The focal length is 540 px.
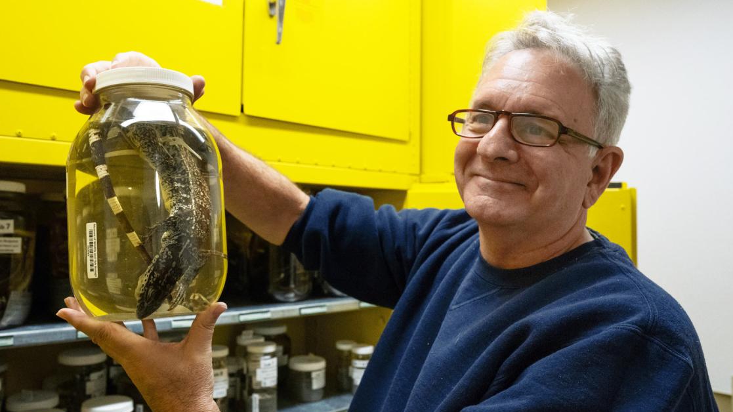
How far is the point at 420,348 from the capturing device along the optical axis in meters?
1.14

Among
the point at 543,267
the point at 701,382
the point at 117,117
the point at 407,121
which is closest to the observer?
the point at 117,117

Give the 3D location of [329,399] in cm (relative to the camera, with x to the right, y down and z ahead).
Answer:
(-13, 70, 193)

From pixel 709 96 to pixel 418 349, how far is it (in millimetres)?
2810

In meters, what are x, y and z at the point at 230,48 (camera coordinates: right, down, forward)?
(-0.39, -0.45, 1.51)

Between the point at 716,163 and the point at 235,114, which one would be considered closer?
the point at 235,114

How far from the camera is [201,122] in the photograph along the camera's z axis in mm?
879

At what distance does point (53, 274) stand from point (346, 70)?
1081mm

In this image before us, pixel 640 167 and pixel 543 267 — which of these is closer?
pixel 543 267

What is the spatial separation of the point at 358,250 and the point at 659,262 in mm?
2611

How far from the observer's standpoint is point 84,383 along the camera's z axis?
147 centimetres

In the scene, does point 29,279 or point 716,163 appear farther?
point 716,163

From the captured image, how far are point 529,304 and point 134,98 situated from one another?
2.42 ft

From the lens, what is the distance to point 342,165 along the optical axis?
1792 millimetres

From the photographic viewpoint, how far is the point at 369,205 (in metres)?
1.42

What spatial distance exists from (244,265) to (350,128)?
602 millimetres

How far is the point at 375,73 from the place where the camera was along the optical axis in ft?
6.26

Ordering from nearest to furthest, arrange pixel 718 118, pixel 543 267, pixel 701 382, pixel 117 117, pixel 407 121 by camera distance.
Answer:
pixel 117 117 < pixel 701 382 < pixel 543 267 < pixel 407 121 < pixel 718 118

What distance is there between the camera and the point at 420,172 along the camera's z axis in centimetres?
207

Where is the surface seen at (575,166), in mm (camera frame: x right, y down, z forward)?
(404, -76, 1057)

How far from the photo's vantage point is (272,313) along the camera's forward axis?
5.27ft

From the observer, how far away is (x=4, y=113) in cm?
116

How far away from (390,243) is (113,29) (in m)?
0.87
